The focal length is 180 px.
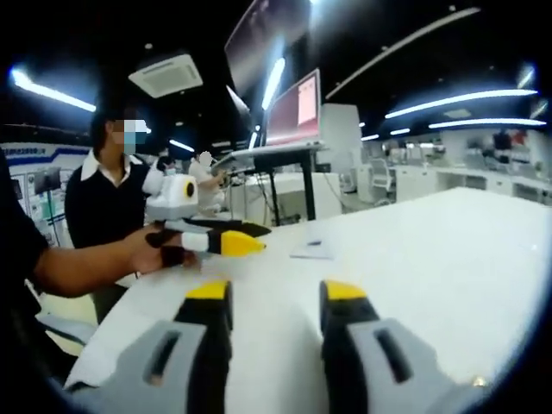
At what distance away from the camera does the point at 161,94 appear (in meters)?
2.252

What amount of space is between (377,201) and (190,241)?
3506mm

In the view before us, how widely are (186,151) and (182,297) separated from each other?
589.2cm

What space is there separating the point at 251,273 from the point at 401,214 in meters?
0.356

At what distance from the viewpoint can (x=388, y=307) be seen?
11.9cm

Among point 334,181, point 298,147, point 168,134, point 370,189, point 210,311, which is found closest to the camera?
point 210,311

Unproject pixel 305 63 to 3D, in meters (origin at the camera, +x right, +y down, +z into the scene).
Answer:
(0.539, -2.489, 2.469)

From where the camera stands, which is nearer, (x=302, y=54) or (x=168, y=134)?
(x=302, y=54)

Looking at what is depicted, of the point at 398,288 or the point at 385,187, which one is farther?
the point at 385,187

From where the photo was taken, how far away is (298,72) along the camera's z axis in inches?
110.02

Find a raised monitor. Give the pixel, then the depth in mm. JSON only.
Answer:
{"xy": [293, 108], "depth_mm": 562}

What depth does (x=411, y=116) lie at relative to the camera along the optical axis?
362.9cm

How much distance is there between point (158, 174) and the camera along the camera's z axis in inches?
8.46

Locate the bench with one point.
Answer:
(448, 250)

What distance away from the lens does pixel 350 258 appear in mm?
221

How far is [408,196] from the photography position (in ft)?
7.139

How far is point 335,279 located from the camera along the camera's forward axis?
0.594 ft

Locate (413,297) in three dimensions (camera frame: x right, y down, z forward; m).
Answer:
(0.130, 0.089, 0.116)

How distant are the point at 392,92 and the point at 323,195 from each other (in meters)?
3.857
